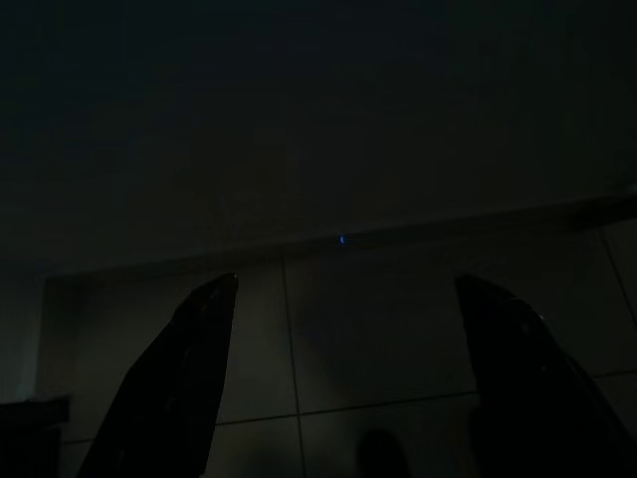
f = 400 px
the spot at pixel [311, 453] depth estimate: 24.7 inches.
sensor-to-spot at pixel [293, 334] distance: 26.7 inches.
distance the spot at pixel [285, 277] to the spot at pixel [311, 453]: 11.4 inches.
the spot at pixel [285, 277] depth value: 28.0 inches.
